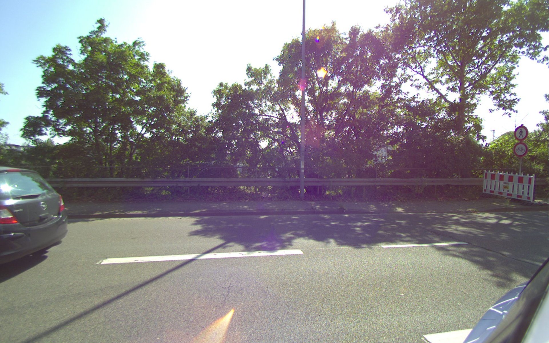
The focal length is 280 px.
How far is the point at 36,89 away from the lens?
406 inches

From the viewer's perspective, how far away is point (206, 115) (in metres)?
12.6

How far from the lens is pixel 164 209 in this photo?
29.2 ft

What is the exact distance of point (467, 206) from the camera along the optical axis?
10.4 m

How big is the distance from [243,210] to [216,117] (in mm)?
5038

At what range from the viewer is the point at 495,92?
50.6ft

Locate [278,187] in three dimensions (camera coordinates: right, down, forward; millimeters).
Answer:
(344, 858, 12767)

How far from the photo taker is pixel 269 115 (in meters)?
13.6

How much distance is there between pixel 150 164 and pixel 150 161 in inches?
4.3

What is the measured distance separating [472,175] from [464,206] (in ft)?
21.0

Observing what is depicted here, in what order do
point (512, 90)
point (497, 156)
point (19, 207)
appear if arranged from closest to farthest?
point (19, 207)
point (497, 156)
point (512, 90)

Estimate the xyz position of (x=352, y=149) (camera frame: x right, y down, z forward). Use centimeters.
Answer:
(369, -81, 1283)

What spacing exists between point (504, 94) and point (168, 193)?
17279mm

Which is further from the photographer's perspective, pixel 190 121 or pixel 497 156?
pixel 497 156

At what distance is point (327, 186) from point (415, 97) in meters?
8.07

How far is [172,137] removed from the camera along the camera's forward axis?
11.5m

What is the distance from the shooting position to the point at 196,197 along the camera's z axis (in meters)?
10.7

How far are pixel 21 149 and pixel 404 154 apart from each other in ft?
51.4

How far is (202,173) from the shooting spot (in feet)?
37.0

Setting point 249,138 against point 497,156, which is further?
point 497,156

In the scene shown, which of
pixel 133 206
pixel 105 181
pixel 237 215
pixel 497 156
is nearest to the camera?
pixel 237 215

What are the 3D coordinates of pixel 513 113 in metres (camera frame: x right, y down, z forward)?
(13.06, -2.81, 15.30)
